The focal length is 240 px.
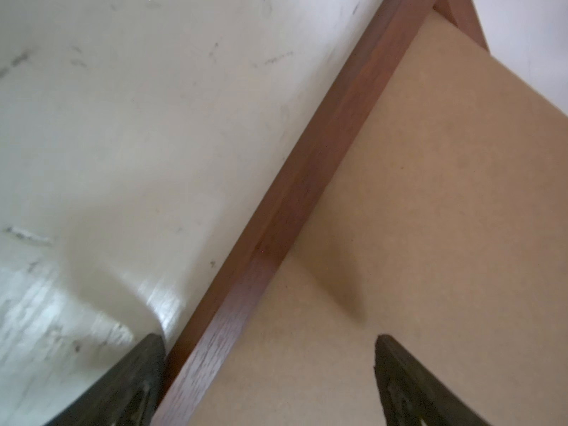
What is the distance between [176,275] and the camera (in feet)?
0.30

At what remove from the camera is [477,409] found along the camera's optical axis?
14.9 cm

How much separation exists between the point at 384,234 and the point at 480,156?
0.07m

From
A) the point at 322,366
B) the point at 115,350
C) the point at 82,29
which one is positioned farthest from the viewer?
the point at 322,366

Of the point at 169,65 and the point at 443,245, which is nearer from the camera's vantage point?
the point at 169,65

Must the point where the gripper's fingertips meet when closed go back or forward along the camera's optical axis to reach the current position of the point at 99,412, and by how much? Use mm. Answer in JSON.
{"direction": "back", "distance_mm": 36}

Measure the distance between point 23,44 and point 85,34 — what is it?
1.5cm

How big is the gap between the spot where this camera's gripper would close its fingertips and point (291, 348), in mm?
20

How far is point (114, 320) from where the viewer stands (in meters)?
0.08

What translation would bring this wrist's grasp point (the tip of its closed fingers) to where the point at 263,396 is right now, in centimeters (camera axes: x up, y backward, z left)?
(-2.6, -1.2, 0.3)

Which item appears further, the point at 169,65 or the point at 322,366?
the point at 322,366

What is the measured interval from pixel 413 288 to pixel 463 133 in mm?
81

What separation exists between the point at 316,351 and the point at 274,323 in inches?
1.04

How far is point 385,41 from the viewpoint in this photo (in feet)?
0.34

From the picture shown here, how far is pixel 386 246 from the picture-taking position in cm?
12.3

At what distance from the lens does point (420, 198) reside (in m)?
0.13

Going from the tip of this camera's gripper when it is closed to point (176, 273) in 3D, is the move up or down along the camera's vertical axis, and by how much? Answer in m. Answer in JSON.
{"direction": "up", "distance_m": 0.028}

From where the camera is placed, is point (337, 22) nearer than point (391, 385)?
No

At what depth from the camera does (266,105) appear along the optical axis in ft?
0.32

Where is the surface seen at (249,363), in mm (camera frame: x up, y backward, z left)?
(-62, -103, 16)

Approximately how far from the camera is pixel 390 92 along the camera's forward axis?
11.8 cm

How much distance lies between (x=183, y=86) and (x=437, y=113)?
0.402 ft

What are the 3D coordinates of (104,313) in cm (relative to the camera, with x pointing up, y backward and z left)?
(-3.4, -8.2, 6.6)

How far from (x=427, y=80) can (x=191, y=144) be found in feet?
0.39

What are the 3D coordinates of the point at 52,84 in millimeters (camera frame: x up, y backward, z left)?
(35, -65, 68)

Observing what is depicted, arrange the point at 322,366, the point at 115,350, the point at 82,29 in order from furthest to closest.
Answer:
the point at 322,366 > the point at 115,350 > the point at 82,29

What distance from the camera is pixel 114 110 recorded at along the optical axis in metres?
0.07
